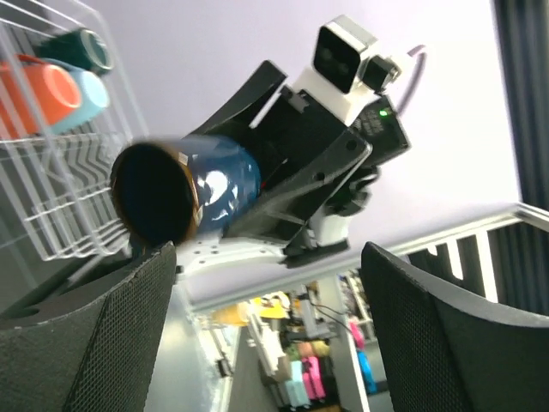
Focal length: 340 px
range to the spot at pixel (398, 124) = 12.2 in
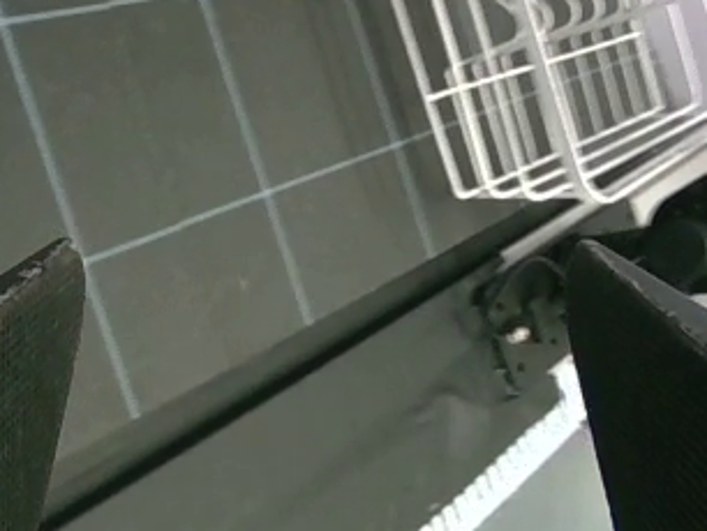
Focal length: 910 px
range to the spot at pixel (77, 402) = 15.1 in
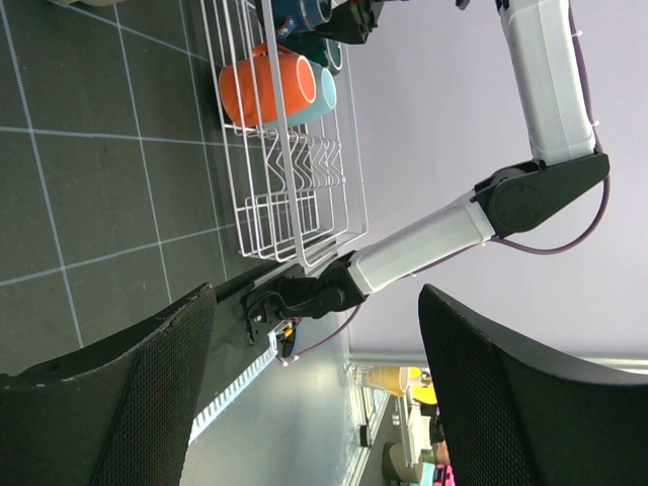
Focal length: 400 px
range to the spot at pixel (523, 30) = 15.6 in
